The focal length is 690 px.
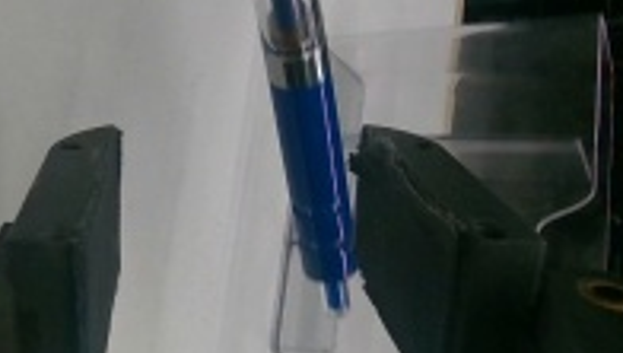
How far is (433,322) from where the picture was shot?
0.274 ft

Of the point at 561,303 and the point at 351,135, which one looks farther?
the point at 351,135

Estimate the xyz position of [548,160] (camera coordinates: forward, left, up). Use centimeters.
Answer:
(23.4, -7.2, 0.5)

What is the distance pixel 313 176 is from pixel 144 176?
7.1cm

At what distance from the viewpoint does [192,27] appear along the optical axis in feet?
0.672

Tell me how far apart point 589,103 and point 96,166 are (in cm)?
18.7

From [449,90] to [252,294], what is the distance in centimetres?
9.9

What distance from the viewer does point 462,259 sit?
0.078 m

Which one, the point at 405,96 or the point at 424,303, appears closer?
the point at 424,303

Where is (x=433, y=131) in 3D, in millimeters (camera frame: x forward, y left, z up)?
(252, -41, 16)

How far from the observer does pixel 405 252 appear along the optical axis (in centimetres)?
9.0

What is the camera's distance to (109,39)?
0.562 feet

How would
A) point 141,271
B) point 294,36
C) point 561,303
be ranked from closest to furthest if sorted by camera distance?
point 561,303, point 294,36, point 141,271

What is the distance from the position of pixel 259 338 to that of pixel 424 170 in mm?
174

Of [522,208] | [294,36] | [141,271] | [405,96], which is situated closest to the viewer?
[294,36]

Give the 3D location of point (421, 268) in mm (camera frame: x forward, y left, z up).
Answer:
(86, -12, -11)

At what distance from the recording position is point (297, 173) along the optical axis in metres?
0.133

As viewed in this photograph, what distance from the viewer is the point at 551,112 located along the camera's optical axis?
0.779ft

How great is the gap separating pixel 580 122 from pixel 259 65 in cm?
10.3

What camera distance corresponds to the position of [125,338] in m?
0.183

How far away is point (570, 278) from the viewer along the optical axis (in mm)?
77

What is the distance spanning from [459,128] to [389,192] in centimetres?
16.0

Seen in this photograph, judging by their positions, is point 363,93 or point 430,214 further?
point 363,93
